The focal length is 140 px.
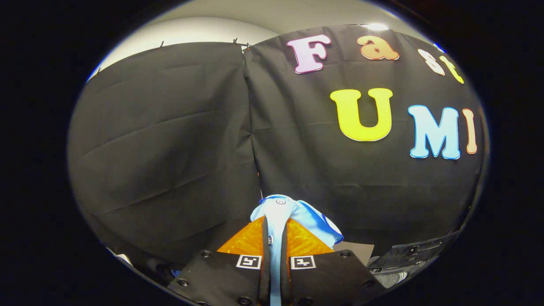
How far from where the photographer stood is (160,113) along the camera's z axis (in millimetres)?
524

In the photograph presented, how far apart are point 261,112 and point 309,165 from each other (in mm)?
439

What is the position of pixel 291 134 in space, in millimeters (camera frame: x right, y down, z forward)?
(104, -118, 769)

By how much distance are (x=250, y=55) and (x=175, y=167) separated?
916 millimetres

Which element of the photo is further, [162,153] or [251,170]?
[251,170]

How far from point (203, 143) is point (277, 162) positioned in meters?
0.425

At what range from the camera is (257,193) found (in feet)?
2.845

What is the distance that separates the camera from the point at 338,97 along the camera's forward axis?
2.084ft

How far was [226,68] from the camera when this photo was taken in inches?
28.15

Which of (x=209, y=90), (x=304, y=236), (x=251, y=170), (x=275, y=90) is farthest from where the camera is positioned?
(x=251, y=170)

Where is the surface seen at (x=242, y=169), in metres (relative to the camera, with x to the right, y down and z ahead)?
(-0.172, 0.105, 0.807)

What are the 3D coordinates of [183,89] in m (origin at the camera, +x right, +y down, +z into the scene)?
(-0.469, -0.392, 0.582)

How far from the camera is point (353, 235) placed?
71.5 cm

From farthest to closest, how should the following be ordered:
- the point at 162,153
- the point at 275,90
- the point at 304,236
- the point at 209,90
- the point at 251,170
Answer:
the point at 251,170 > the point at 275,90 > the point at 209,90 > the point at 162,153 > the point at 304,236

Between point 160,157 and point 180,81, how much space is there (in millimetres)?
466

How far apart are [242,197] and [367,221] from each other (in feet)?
2.651

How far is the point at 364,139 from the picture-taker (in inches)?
24.29

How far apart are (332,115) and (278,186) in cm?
55.2

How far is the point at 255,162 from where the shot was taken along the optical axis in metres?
0.857

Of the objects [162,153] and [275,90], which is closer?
[162,153]

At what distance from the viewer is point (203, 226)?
686 mm

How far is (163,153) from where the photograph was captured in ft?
1.798

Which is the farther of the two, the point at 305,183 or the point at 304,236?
the point at 305,183
